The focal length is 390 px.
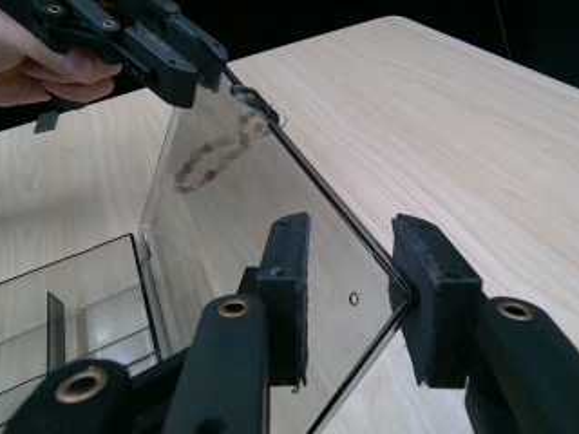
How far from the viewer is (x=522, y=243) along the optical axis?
10.26 inches

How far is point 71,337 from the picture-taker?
0.853 feet

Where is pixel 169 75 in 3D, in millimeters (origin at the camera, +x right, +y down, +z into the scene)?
(-57, -68, 191)

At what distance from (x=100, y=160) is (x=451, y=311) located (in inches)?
16.25

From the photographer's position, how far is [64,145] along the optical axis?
44.0cm

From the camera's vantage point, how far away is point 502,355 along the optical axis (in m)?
0.06

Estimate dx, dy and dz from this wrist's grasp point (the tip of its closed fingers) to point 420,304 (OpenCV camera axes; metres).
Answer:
(0.010, 0.011, -0.036)

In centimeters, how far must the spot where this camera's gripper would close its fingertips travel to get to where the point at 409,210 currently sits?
20.2

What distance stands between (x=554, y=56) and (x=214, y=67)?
1361 millimetres

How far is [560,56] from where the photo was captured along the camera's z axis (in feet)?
3.80

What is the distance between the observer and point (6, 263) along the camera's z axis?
1.045ft

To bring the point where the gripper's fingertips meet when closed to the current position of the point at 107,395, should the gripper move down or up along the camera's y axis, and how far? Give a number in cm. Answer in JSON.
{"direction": "down", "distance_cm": 1.6}

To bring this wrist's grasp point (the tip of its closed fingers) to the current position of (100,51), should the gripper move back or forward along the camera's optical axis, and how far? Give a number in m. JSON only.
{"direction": "forward", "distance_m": 0.090}

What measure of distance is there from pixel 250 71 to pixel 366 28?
0.20 metres

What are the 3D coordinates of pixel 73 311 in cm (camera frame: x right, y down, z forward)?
(-14.6, 6.5, 27.5)

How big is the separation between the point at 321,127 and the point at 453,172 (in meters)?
0.14

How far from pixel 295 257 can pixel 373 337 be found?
0.03 meters

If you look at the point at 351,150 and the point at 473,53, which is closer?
the point at 351,150

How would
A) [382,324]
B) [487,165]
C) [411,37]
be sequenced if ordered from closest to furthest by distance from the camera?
[382,324], [487,165], [411,37]

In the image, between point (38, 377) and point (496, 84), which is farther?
point (496, 84)

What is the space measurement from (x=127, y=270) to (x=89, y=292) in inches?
1.21

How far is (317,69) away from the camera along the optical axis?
0.50 meters

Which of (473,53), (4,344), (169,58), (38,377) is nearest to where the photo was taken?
(169,58)

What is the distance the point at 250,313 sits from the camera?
0.06 metres

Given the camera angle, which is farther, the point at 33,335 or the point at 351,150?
the point at 351,150

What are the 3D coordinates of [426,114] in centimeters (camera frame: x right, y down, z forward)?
(13.9, -10.4, 39.0)

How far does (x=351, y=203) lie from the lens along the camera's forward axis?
1.024 feet
